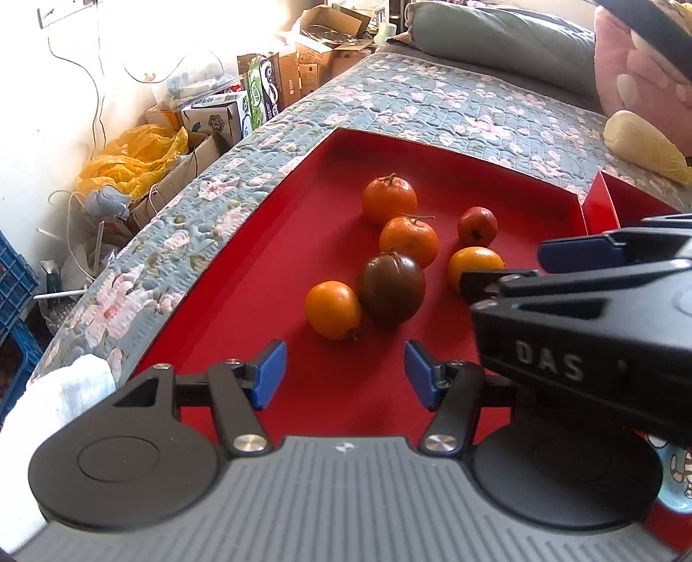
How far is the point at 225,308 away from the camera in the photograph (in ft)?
0.656

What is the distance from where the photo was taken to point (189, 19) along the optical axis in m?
0.914

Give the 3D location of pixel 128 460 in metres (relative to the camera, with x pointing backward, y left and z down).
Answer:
(-0.046, 0.044, 0.038)

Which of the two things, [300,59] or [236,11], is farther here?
[300,59]

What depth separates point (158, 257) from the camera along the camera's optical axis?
22.6 cm

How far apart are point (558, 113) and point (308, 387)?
58.9 cm

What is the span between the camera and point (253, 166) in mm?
307

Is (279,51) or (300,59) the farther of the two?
(300,59)

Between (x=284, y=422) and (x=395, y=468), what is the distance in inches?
4.77

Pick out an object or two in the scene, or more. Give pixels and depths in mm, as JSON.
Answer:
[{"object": "dark brownish-red tomato", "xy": [391, 287], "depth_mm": 174}, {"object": "red tray", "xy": [242, 276], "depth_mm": 215}, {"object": "small red fruit", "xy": [477, 225], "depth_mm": 217}]

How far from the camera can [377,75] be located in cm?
48.3

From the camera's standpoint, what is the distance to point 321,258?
22.6cm

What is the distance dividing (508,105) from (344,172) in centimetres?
35.1

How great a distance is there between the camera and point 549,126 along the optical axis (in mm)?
390

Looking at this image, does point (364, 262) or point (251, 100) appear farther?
point (251, 100)

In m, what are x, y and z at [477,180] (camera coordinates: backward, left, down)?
(-0.267, -0.117, -0.083)

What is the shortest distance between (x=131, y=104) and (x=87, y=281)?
689mm

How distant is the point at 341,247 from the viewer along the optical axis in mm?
233
